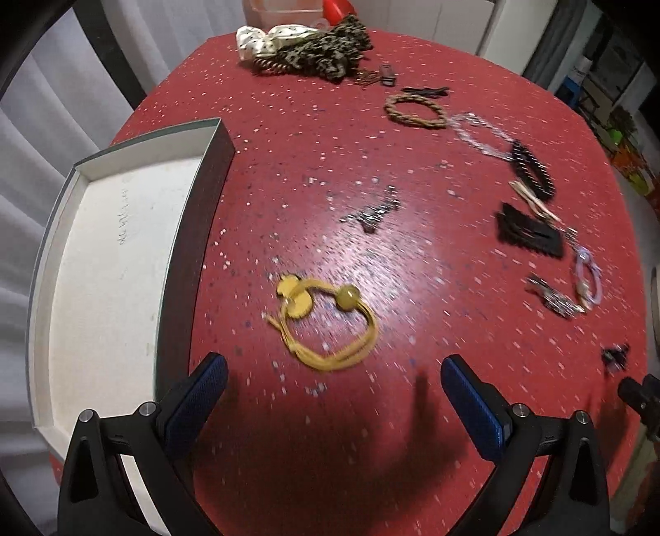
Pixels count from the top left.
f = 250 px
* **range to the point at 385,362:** 135 millimeters
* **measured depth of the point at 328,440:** 124 millimeters
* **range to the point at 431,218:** 158 millimeters
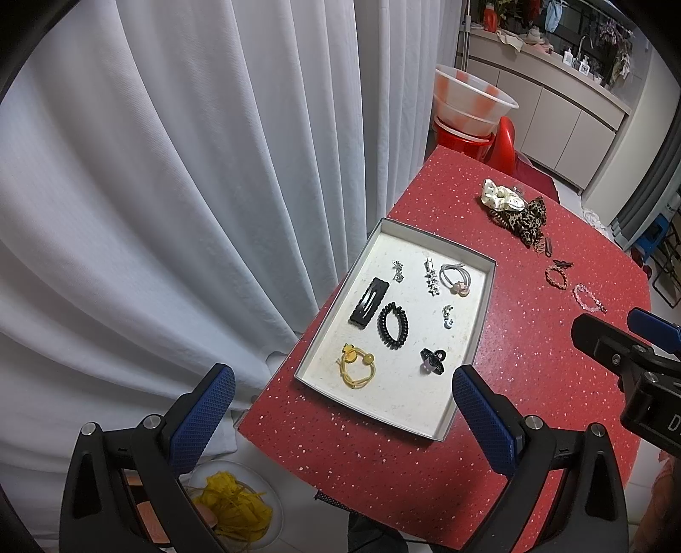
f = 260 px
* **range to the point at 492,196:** 437 millimeters
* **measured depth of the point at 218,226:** 354 millimeters
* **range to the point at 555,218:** 455 millimeters
